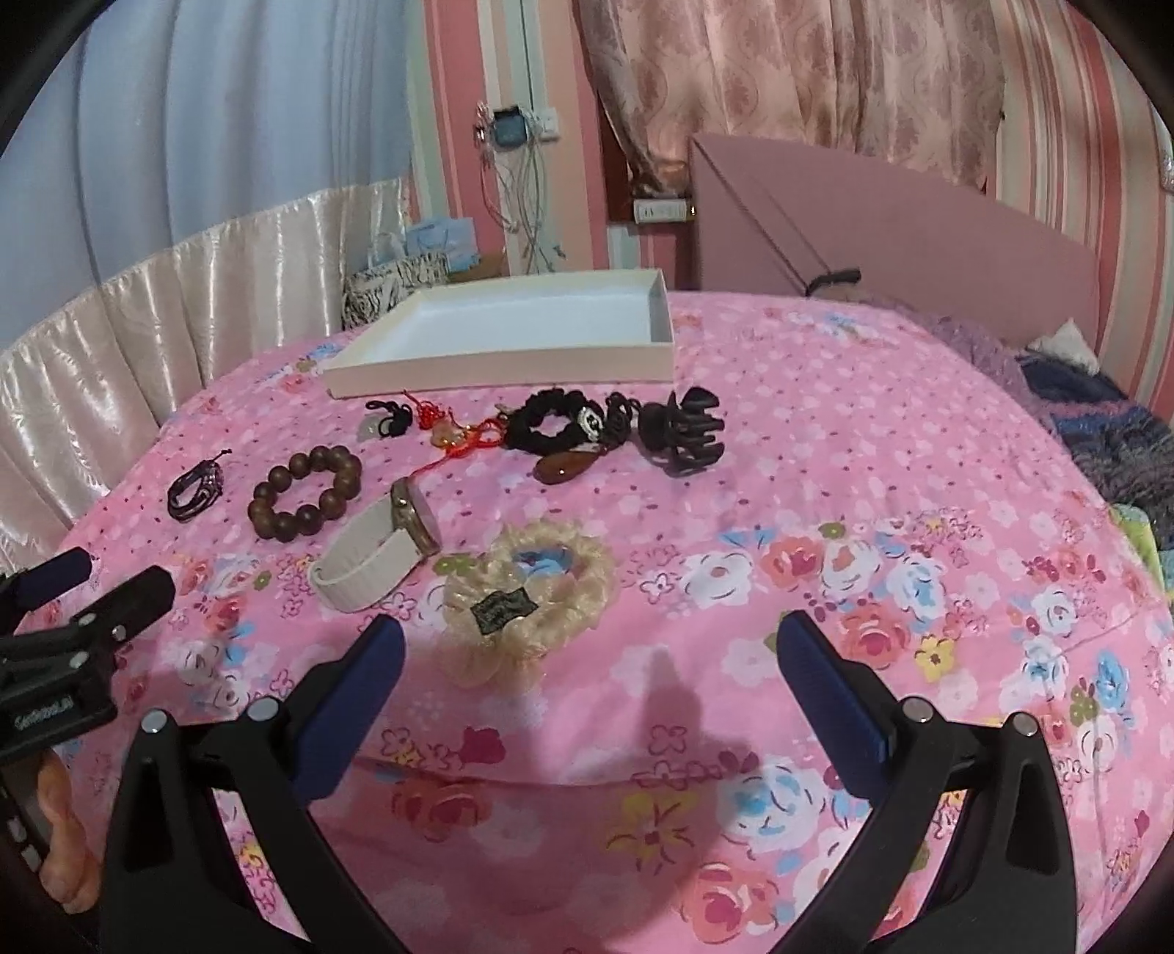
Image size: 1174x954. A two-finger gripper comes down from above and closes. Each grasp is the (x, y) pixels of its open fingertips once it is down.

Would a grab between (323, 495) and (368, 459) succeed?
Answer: Yes

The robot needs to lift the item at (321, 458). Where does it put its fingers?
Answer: [[241, 534], [288, 503]]

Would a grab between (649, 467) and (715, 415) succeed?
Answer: Yes

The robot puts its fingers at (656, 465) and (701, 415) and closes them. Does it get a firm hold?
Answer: Yes

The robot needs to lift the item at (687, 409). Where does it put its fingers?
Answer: [[632, 416], [732, 461]]

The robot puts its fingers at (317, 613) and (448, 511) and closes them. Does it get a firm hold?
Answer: Yes

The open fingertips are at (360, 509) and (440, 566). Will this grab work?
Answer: Yes

